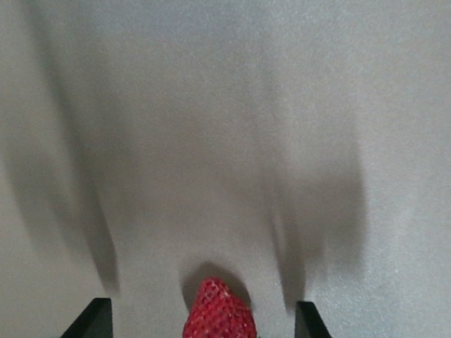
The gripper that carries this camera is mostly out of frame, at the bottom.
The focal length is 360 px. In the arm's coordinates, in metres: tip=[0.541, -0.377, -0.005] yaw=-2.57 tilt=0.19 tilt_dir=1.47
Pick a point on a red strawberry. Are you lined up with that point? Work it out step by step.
Red strawberry: pixel (219, 328)
Going straight down, the gripper lands at: (203, 325)
Error right in the picture ≈ 0.010 m
Error up in the picture ≈ 0.014 m
Picture right, in the arm's axes = (cos(yaw), sin(yaw)) = (cos(-2.57), sin(-2.57)) = (-0.841, -0.541)
Picture up, in the arm's axes = (-sin(yaw), cos(yaw)) = (0.541, -0.841)
Move = error right · picture right + error up · picture up = 0.010 · (-0.841, -0.541) + 0.014 · (0.541, -0.841) = (-0.001, -0.017) m
Goal = tip + move = (0.541, -0.377) + (-0.001, -0.017) = (0.540, -0.394) m
Distance to move = √((-0.001)² + (-0.017)²) = 0.017 m
Lined up (within 0.02 m)? 0.017 < 0.02, so yes
